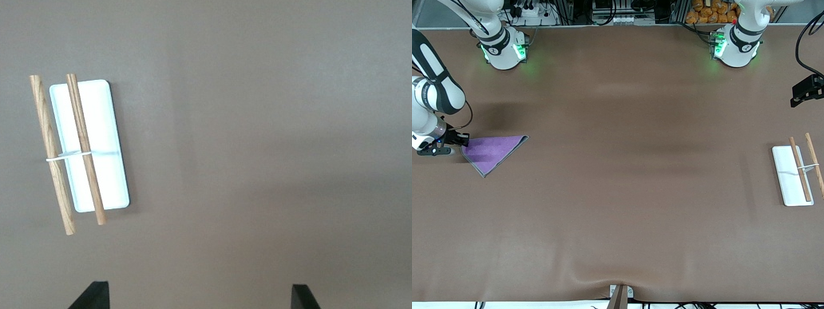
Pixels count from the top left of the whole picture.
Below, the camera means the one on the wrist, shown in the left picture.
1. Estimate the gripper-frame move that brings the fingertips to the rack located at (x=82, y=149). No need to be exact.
left by 21 centimetres, up by 9 centimetres and forward by 33 centimetres
